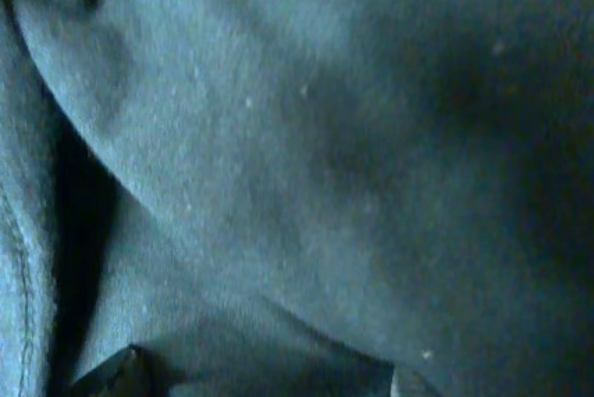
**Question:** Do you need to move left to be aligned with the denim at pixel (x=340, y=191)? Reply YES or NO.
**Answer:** NO

